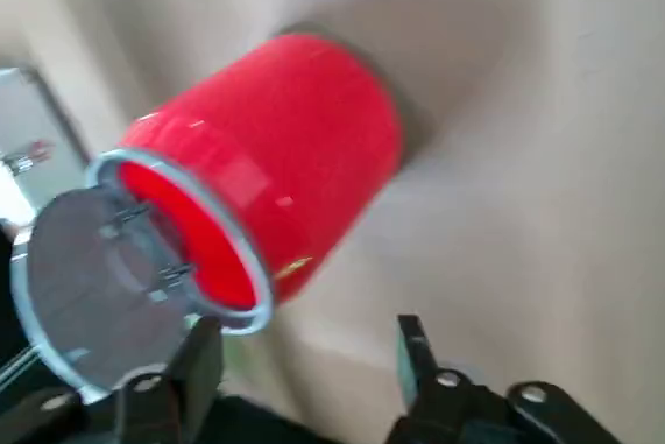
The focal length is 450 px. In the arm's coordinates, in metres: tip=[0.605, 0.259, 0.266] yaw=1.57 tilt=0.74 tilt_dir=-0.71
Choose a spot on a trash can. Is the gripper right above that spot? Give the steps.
Trash can: pixel (301, 141)
Going straight down, the gripper lands at: (504, 58)
Offset right in the picture ≈ -0.096 m
Offset up in the picture ≈ -0.029 m
Picture right, in the arm's axes = (cos(yaw), sin(yaw)) = (cos(1.57), sin(1.57)) = (0.001, 1.000)
Picture up, in the arm's axes = (-sin(yaw), cos(yaw)) = (-1.000, 0.001)
Move = offset right · picture right + offset up · picture up = -0.096 · (0.001, 1.000) + (-0.029) · (-1.000, 0.001) = (0.029, -0.096) m
New position = tip + move = (0.605, 0.259) + (0.029, -0.096) = (0.634, 0.163) m
Length of the move = √(0.029² + (-0.096)²) = 0.100 m
Lined up (within 0.02 m)? 0.100 ≥ 0.02, so no
